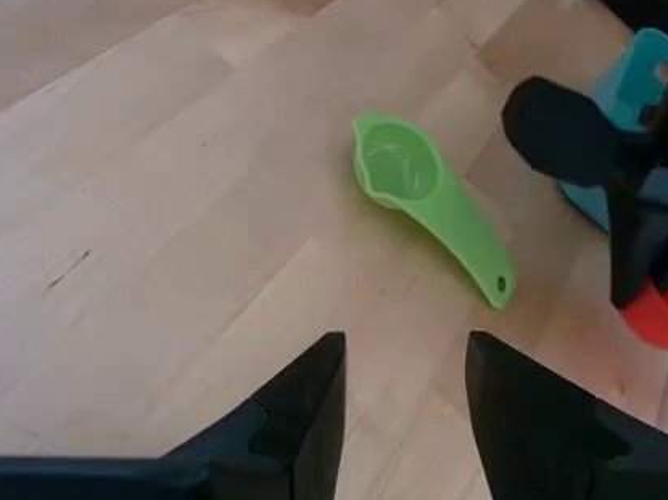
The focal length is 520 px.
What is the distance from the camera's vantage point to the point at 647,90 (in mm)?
414

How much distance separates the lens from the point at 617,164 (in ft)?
0.731

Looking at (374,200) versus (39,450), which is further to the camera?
(374,200)

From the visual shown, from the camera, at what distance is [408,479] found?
0.243 metres

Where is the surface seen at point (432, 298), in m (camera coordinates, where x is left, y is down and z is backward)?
(-0.055, 0.027, -0.289)

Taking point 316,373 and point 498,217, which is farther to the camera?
point 498,217

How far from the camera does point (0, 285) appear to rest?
212 mm

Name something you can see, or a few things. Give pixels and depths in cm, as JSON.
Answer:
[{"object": "green cup", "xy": [398, 163], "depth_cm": 30.5}]

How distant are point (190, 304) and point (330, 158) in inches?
4.62

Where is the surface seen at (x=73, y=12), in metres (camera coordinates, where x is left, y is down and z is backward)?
(0.134, -0.122, -0.274)

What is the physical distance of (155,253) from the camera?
0.241 metres

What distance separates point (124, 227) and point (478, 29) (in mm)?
309

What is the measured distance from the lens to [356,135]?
0.286 m

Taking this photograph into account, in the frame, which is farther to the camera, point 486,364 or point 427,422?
point 427,422

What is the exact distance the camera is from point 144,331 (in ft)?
0.740

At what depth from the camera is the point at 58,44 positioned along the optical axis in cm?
26.4

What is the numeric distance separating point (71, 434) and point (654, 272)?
288 mm

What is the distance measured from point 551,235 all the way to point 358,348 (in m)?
0.169
